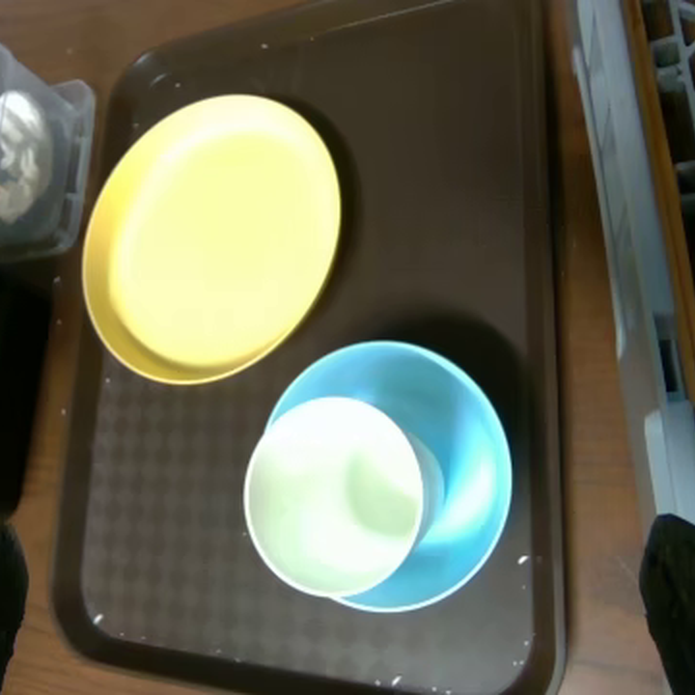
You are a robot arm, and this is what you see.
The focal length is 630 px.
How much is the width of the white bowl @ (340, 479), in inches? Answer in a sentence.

The breadth of the white bowl @ (340, 479) is about 2.9 inches.

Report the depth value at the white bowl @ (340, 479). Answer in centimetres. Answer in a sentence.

From where the picture was taken, the white bowl @ (340, 479) is about 25.1 centimetres away.

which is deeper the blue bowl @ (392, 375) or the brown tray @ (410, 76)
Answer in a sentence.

Given the blue bowl @ (392, 375) and the brown tray @ (410, 76), the farther one from the lens is the brown tray.

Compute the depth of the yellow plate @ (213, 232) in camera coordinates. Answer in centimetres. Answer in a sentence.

The yellow plate @ (213, 232) is at a depth of 40.1 centimetres.

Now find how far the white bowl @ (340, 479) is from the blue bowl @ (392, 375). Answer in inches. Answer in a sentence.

The blue bowl @ (392, 375) and the white bowl @ (340, 479) sit about 3.1 inches from each other.

